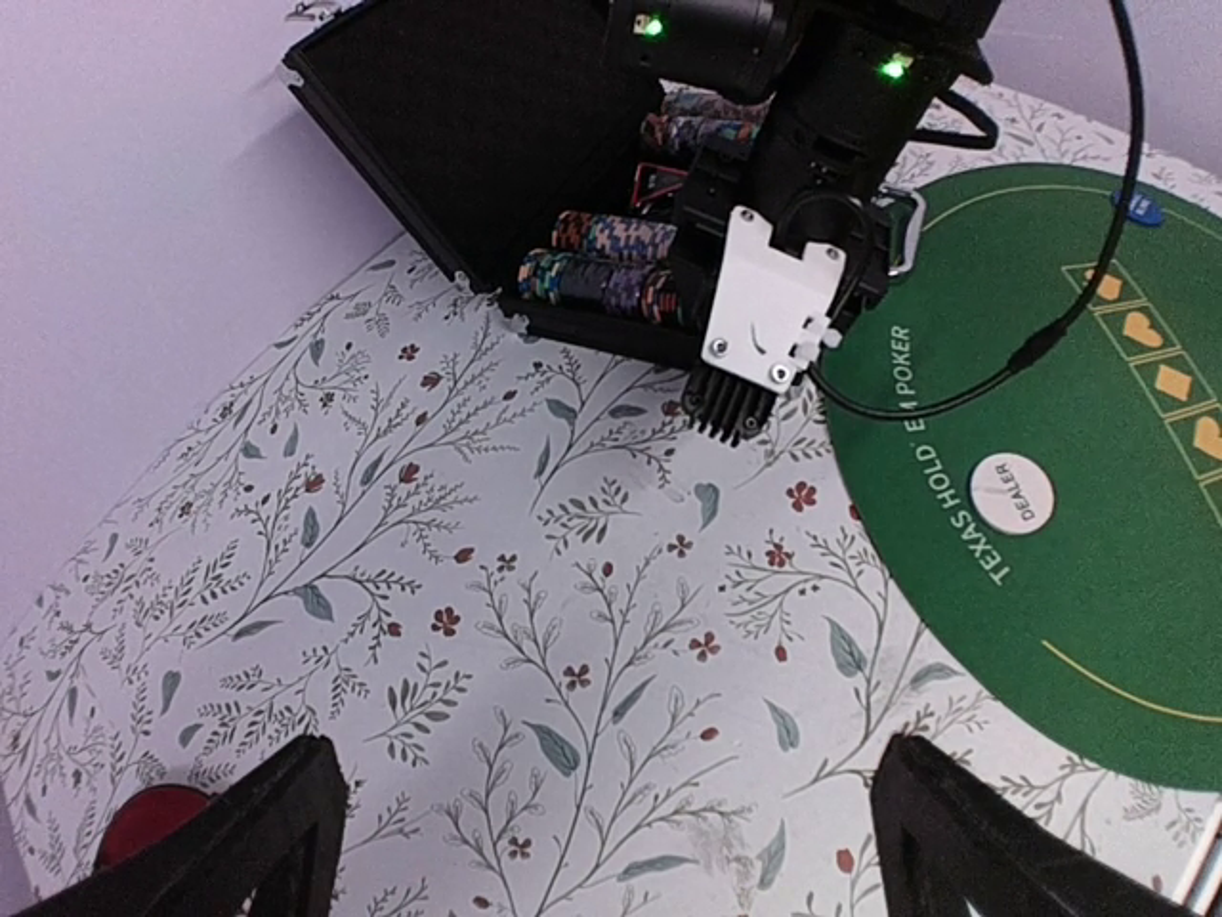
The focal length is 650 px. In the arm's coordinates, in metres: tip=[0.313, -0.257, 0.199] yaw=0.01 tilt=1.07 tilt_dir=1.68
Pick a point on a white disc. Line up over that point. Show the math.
White disc: pixel (1012, 488)
Going straight down, the gripper lands at: (696, 822)
Error right in the picture ≈ 0.179 m
Error up in the picture ≈ 0.142 m
Picture right, in the arm's axes = (cos(yaw), sin(yaw)) = (cos(0.01), sin(0.01)) = (1.000, 0.010)
Picture up, in the arm's axes = (-sin(yaw), cos(yaw)) = (-0.010, 1.000)
Move = error right · picture right + error up · picture up = 0.179 · (1.000, 0.010) + 0.142 · (-0.010, 1.000) = (0.178, 0.144) m
Target = tip + move = (0.313, -0.257) + (0.178, 0.144) = (0.491, -0.113) m
Distance to move = √(0.178² + 0.144²) = 0.229 m
Lined up to begin with (within 0.02 m)? 0.229 ≥ 0.02, so no
